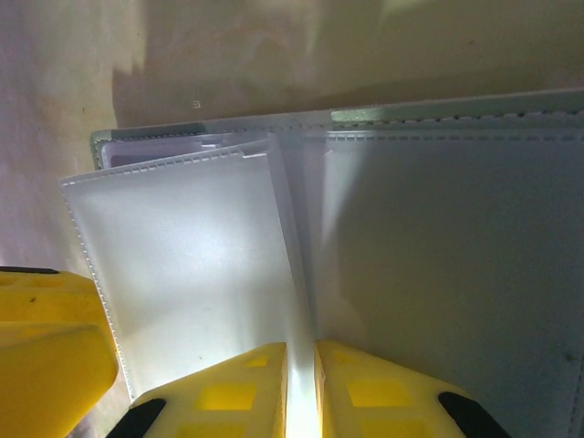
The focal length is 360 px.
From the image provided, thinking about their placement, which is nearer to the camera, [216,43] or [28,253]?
[216,43]

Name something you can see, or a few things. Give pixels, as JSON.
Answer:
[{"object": "clear sleeve", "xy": [183, 265]}]

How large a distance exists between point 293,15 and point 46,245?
0.212 meters

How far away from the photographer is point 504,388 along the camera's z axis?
67 mm

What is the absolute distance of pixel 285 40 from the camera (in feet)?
0.258

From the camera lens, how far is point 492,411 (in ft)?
0.229

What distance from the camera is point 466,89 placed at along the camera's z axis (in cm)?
6.0

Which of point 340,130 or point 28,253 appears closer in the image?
point 340,130

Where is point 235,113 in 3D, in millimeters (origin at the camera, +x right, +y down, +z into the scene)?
(-15, -28, 93)

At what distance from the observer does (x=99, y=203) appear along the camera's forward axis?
0.084m

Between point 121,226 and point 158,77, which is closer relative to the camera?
point 121,226

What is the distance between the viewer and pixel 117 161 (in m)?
0.110

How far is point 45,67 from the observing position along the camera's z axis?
153 millimetres

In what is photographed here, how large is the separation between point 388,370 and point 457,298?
0.020 m

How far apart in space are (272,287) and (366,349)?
0.027 m

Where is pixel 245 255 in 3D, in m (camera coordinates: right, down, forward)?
(-0.012, 0.009, 0.086)

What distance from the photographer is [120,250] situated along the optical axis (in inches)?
3.44
